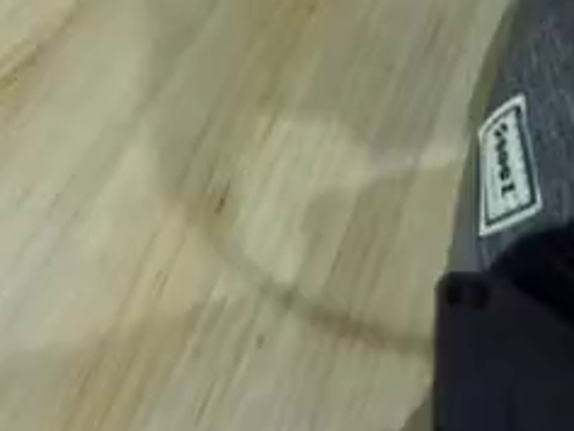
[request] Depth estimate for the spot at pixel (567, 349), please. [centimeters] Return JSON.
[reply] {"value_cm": 14.5}
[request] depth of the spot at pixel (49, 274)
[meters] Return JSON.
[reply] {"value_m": 0.270}
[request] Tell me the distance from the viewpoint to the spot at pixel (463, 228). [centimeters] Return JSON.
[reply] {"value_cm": 25.9}
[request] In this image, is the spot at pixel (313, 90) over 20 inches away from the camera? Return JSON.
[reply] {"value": false}
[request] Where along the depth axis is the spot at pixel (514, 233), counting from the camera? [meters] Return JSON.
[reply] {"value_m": 0.204}
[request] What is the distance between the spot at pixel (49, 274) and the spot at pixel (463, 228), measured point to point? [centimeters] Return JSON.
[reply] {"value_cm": 12.1}
